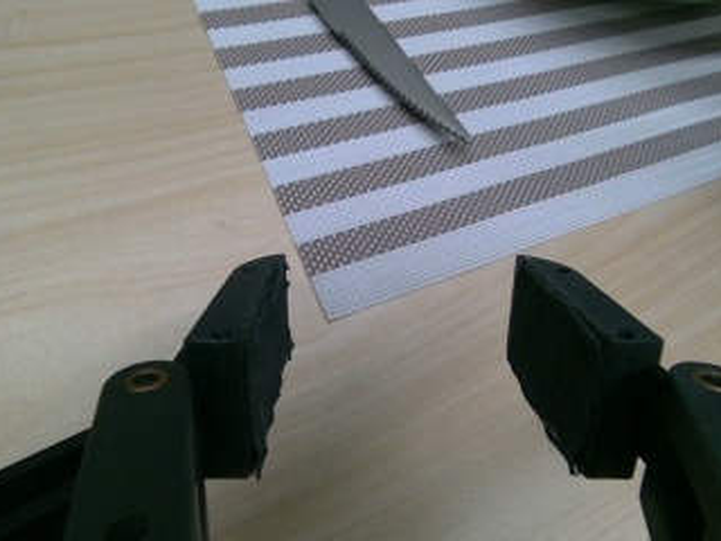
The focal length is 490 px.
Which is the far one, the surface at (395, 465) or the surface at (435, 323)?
The surface at (435, 323)
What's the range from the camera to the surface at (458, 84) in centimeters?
Approximately 19.4 cm
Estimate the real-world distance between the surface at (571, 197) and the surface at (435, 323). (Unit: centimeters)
Approximately 7.4 cm
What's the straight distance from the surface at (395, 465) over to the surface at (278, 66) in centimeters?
Approximately 14.6 cm
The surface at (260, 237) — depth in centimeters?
Approximately 14.9 cm
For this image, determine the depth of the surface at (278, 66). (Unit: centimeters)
Approximately 18.5 cm
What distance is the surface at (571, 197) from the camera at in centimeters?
Approximately 17.4 cm
